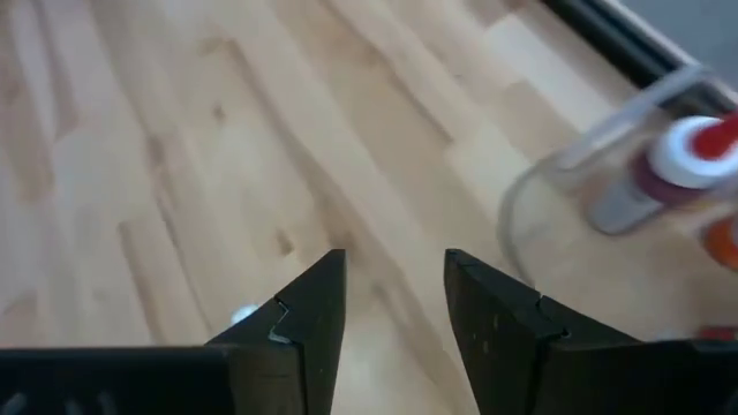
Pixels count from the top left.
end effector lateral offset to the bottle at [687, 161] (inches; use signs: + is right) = 5
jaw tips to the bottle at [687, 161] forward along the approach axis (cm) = 5
